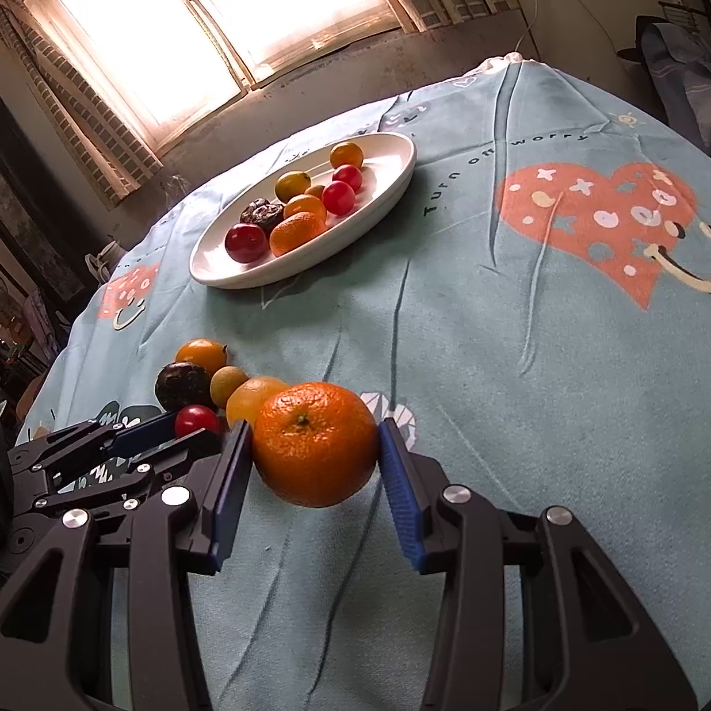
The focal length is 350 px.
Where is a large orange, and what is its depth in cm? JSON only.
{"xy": [314, 434], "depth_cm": 10.6}
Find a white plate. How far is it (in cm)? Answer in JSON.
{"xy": [388, 167], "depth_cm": 32.0}
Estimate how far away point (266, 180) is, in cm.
42.9
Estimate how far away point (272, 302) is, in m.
0.278
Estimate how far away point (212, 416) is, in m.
0.205
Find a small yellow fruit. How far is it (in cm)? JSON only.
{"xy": [295, 182], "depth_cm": 35.6}
